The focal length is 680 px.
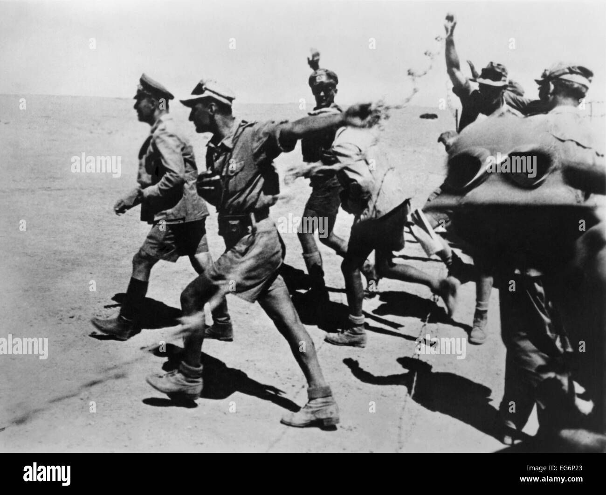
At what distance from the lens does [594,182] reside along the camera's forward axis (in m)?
5.23

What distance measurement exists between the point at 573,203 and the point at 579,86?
97 cm

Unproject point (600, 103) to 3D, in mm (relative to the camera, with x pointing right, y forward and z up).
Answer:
(2364, 5418, 1148)

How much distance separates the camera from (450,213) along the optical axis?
17.8 ft

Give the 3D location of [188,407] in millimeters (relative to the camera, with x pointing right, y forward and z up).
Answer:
(-839, 4973, -1166)

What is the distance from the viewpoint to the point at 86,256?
5461mm

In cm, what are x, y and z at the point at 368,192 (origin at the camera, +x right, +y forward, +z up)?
(49, 518, 42)

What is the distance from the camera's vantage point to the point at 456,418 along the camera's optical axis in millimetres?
5152

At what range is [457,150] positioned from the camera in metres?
5.48

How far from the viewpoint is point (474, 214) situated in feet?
17.6

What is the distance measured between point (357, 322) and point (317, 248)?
2.18 ft

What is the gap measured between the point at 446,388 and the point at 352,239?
4.42ft

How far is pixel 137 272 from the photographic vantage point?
5.16 m

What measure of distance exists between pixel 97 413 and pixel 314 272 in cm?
194

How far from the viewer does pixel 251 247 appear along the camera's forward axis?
4.77 meters

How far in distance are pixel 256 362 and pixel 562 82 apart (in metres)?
3.26

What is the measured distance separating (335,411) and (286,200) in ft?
5.20

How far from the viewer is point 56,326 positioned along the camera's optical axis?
207 inches
